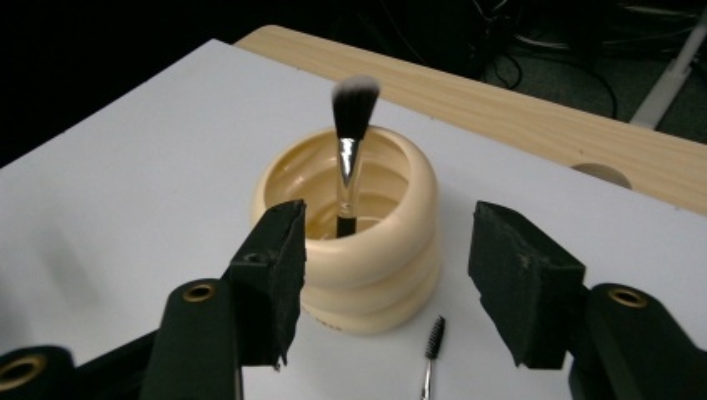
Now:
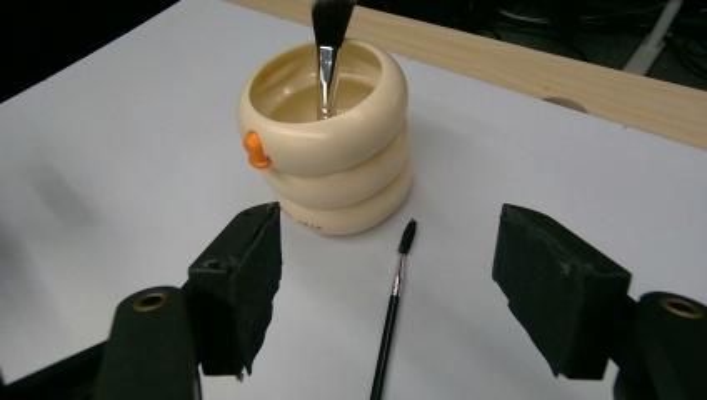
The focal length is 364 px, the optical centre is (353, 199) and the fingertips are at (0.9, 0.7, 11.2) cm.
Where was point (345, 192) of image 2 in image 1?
[372, 301]
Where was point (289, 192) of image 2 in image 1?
[311, 299]
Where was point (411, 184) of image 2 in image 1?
[438, 275]
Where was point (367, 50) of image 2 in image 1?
[392, 141]
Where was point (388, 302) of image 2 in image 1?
out of view
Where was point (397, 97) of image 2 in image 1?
[427, 198]
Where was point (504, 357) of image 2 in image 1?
out of view
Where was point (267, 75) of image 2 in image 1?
[285, 163]
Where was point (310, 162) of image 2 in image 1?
[336, 278]
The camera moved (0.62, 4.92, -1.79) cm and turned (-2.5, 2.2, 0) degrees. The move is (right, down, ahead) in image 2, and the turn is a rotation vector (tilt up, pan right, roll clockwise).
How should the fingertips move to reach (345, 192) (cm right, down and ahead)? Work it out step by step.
In image 1: (372, 301)
Lens distortion: small
Corrected for the turn = (372, 301) rotated by (2.5, -2.2, 0) degrees = (358, 284)
Shift in y = 284 - 192 = 92 px
Pixels from centre = 284 - 199 = 85 px
Depth = (focal length · move down - pixels from centre · move ahead) / shift = (364 · 4.92 - 85 · (-1.79)) / 92 = (1790.88 - (-152.15)) / 92 = 1943.03 / 92 = 21.1 cm
Right of the camera = (x - centre x) · depth / focal length = (345 - 353) · 21.1 / 364 = -0.5 cm
Down from the camera = (y - centre y) · depth / focal length = (192 - 199) · 21.1 / 364 = -0.4 cm
From the fingertips = (right, down, depth) - fingertips = (-0.5, -0.4, 21.1) - (0.9, 0.7, 11.2) = (-1.4, -1.1, 9.9) cm
If I closed now, would that point be between the fingertips? no
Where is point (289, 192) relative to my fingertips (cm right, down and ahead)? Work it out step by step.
In image 1: (311, 299)
Lens distortion: small
Corrected for the turn = (311, 299) rotated by (2.5, -2.2, 0) degrees = (297, 283)
Shift in y = 283 - 192 = 91 px
Pixels from centre = 283 - 199 = 84 px
Depth = (focal length · move down - pixels from centre · move ahead) / shift = (364 · 4.92 - 84 · (-1.79)) / 91 = (1790.88 - (-150.36)) / 91 = 1941.24 / 91 = 21.3 cm
Right of the camera = (x - centre x) · depth / focal length = (289 - 353) · 21.3 / 364 = -3.7 cm
Down from the camera = (y - centre y) · depth / focal length = (192 - 199) · 21.3 / 364 = -0.4 cm
From the fingertips = (right, down, depth) - fingertips = (-3.7, -0.4, 21.3) - (0.9, 0.7, 11.2) = (-4.6, -1.1, 10.1) cm
If I closed now, would that point be between the fingertips? no
